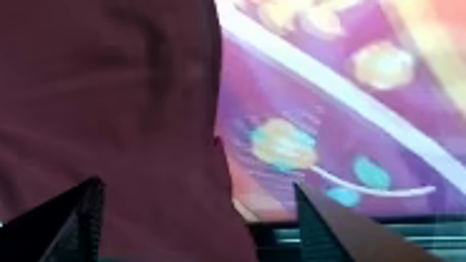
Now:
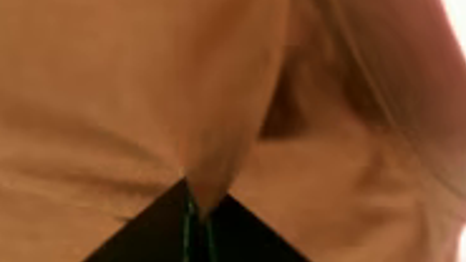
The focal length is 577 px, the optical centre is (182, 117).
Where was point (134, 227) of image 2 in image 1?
on the gripper
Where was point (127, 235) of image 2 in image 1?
on the gripper
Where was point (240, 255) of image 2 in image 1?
on the gripper
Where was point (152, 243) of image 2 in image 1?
on the gripper
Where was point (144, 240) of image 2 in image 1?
on the gripper
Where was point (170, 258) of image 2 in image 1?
on the gripper
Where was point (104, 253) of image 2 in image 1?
on the gripper
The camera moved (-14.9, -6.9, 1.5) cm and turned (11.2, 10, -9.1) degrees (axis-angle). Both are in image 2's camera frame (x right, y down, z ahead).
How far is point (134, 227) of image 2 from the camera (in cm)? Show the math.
In image 1: it moves with the camera, so can't triangulate
Estimated depth ~ 12.7 cm
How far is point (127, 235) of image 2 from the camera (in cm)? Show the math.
In image 1: it moves with the camera, so can't triangulate
Estimated depth ~ 11.9 cm
